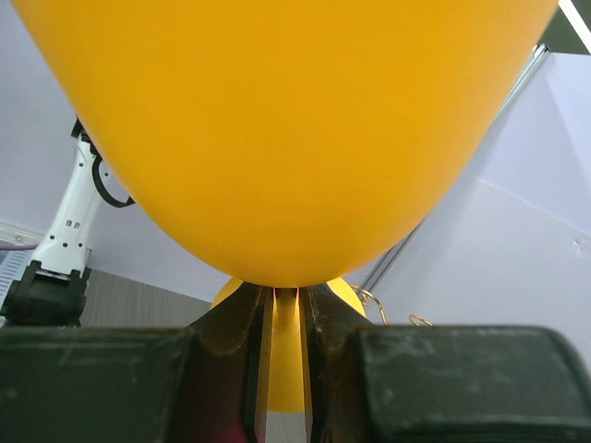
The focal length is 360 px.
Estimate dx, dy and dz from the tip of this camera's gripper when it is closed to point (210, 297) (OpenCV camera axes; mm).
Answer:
(-202, 165, 772)

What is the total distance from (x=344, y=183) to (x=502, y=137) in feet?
3.289

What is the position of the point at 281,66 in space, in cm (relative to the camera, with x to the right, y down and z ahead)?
(-0.1, -2.1, 4.9)

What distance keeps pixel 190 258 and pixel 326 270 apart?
83.8 cm

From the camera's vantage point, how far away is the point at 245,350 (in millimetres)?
68

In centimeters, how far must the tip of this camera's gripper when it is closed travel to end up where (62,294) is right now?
44.0

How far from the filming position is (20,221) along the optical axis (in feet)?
2.394

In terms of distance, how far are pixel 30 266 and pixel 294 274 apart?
496 millimetres

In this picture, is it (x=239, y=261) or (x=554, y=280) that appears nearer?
(x=239, y=261)

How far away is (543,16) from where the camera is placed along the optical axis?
0.168 ft

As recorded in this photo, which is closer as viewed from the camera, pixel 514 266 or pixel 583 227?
pixel 583 227

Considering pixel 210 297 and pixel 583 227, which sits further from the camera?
pixel 210 297

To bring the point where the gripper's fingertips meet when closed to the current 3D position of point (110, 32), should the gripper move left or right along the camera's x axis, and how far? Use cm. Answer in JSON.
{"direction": "left", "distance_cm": 2.2}

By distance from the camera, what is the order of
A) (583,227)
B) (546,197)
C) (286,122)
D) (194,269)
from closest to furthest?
1. (286,122)
2. (583,227)
3. (546,197)
4. (194,269)

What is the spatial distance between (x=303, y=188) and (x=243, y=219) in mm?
14

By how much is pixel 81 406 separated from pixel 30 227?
87.8 cm

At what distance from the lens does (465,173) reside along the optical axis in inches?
37.36

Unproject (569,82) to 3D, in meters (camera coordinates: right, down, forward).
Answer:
(0.618, -0.318, 0.796)

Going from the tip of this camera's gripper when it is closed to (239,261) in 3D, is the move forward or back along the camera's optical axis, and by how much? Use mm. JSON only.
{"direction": "back", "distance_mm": 65}

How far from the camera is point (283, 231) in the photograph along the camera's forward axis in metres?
0.072

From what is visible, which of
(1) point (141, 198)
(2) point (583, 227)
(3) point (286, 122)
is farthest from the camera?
(2) point (583, 227)

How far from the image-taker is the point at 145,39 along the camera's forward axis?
4.8 centimetres

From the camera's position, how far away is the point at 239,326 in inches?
3.20

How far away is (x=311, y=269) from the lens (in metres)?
0.085

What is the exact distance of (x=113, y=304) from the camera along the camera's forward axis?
2.293 ft

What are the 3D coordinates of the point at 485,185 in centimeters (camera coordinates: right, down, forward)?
(48.1, -10.1, 89.0)
